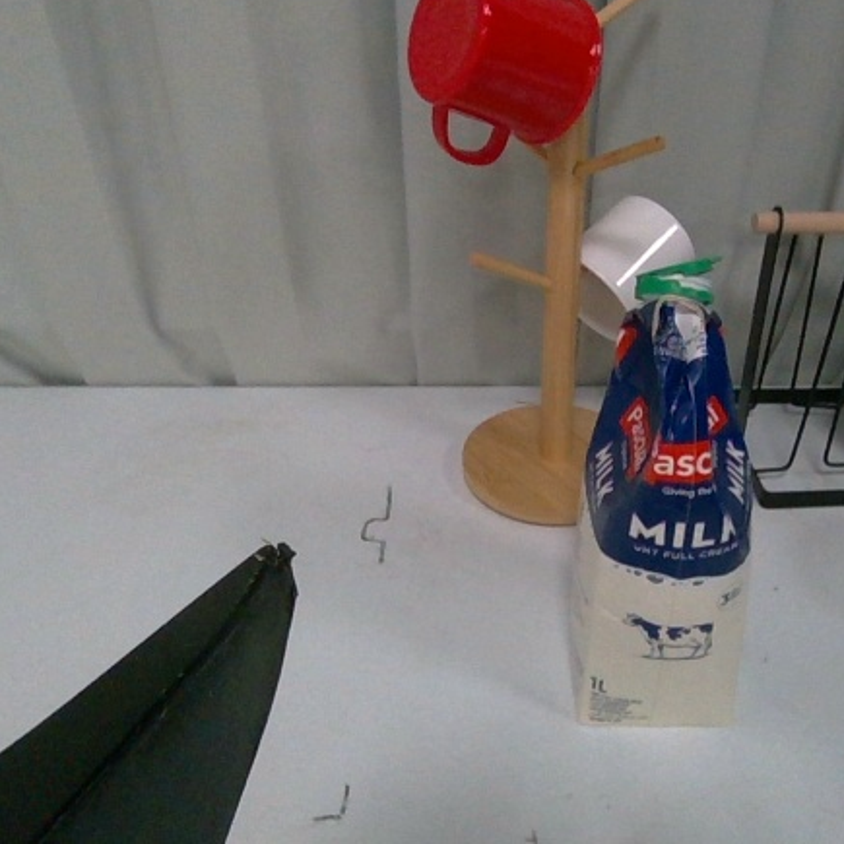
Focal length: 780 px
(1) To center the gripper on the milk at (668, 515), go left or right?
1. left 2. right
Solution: 2
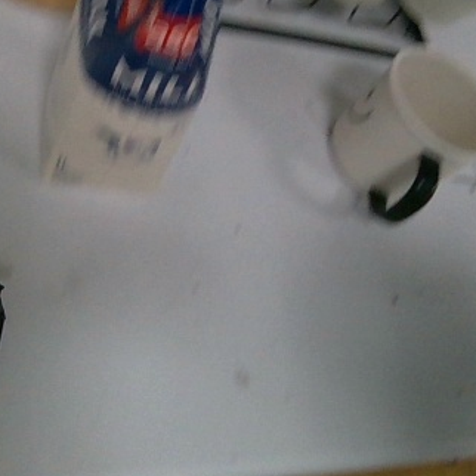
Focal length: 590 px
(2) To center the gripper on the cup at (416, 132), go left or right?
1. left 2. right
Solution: 2
